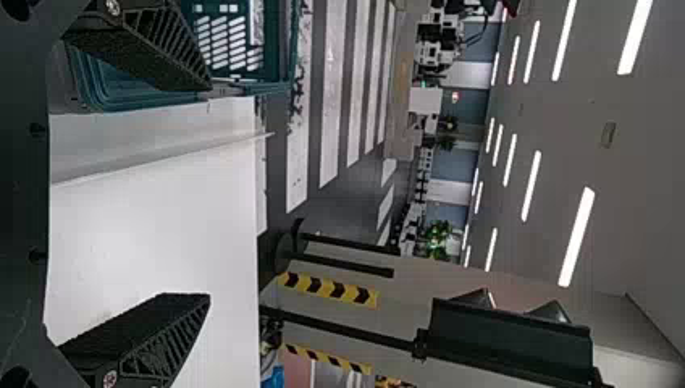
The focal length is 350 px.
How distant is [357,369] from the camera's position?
2.749m

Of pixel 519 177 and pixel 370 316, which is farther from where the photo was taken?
pixel 519 177

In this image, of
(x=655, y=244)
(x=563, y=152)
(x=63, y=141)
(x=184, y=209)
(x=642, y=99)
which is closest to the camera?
(x=63, y=141)

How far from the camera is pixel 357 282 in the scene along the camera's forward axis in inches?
110.79

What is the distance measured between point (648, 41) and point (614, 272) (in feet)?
6.713

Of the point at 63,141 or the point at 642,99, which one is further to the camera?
the point at 642,99

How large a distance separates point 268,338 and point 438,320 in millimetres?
1439

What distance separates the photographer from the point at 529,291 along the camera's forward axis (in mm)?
2758

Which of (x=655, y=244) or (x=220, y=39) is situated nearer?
(x=220, y=39)

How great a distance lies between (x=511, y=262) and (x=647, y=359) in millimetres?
4639

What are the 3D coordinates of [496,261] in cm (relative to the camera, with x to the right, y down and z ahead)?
(342.3, 152.9, 776.0)

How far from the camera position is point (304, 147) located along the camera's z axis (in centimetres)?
293.9

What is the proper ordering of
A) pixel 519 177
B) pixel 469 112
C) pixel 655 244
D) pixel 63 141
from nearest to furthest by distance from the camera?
pixel 63 141
pixel 655 244
pixel 519 177
pixel 469 112

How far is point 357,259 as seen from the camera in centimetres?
329.5

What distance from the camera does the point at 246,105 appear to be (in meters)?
0.639

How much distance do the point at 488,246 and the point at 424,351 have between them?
7.897 meters

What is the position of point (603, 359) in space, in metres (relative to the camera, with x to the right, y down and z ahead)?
(1.621, 1.042, 2.159)

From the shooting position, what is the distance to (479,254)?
977.7cm

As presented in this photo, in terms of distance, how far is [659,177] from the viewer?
8.542 ft

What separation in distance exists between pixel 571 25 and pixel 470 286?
15.408 feet

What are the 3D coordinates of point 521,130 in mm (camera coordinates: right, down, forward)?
(3847, -1345, 7527)

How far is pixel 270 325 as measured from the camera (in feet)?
8.674

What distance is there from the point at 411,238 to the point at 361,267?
8.059 m
